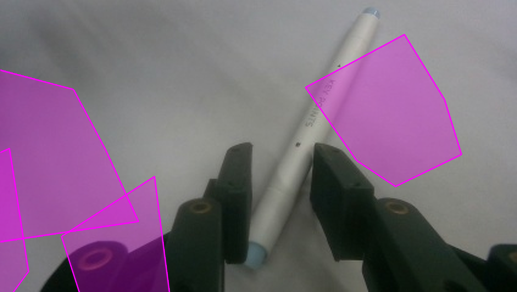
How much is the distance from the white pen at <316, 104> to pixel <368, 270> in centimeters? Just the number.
7.5
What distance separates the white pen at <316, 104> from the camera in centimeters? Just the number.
12.1
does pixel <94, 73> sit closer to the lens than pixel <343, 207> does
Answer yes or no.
no
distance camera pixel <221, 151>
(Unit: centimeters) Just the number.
12.0
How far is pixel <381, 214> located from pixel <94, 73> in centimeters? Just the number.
14.8
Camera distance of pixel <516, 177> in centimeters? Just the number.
11.5
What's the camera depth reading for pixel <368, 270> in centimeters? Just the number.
6.6
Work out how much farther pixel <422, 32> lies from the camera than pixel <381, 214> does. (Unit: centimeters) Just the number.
9.2
